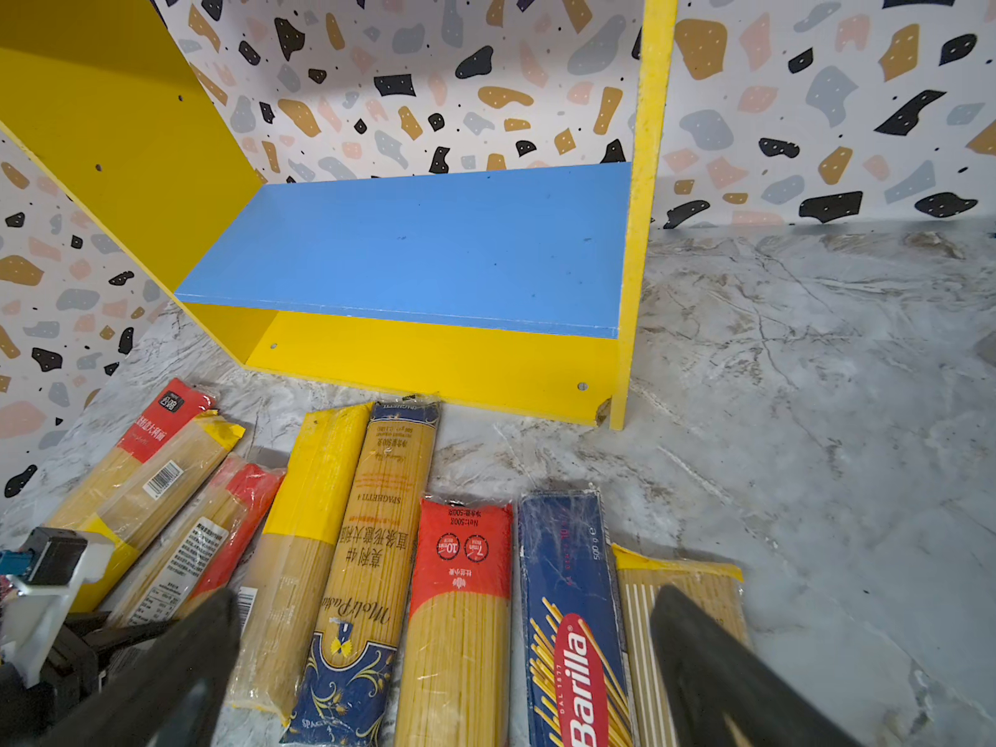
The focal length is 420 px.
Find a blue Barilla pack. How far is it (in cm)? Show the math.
Pixel: (577, 688)
Edges: (524, 623), (620, 617)
Size in the image = √((620 - 524)² + (623 - 617)²) = 96 px
Actual size ≈ 6.8 cm
Distance = focal length × actual size / size in the image = 420 × 6.8 / 96 = 29.8 cm
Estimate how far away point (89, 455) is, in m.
0.590
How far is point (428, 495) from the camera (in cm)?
40.2
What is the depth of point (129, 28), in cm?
42.4
